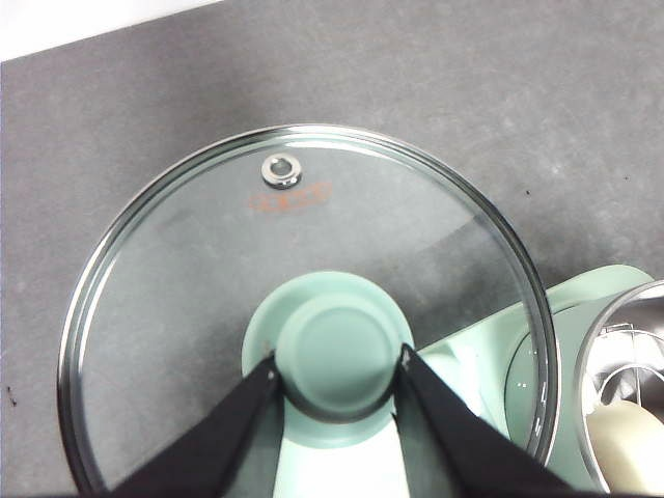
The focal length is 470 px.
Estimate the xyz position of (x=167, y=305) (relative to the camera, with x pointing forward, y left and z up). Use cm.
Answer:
(37.7, 13.7, -4.5)

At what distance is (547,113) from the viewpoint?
0.467 meters

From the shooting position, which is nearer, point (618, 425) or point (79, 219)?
point (618, 425)

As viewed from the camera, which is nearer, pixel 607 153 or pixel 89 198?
pixel 89 198

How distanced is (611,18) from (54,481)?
2.207 ft

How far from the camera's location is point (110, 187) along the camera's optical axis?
1.304 ft

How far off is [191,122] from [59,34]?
0.138 m

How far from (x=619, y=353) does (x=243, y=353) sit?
284 mm

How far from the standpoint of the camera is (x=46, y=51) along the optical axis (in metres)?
0.425

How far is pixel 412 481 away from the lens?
9.8cm

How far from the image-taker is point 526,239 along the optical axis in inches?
16.87

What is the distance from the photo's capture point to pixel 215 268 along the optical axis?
0.385 metres

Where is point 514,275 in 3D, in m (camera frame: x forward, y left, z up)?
(0.166, -0.061, -0.009)

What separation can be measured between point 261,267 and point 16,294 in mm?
189

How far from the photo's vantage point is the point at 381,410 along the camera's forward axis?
4.38 inches

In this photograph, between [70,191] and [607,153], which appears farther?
[607,153]

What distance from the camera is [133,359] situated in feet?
1.192

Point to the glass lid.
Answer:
(188, 311)

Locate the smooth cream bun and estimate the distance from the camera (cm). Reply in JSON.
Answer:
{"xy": [625, 438], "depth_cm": 27.2}
